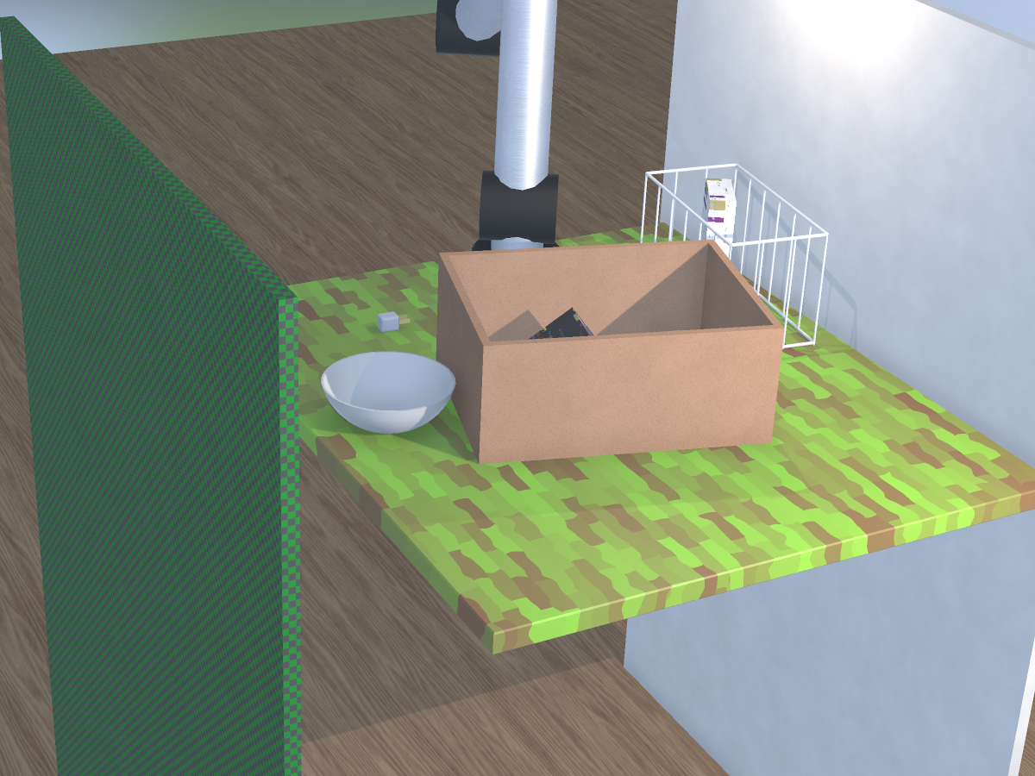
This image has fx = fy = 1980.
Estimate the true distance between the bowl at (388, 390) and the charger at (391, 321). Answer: 21 centimeters.
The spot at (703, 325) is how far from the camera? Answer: 286 centimeters.
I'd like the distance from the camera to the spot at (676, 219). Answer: 329 centimeters.
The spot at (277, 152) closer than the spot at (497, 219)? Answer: Nope.
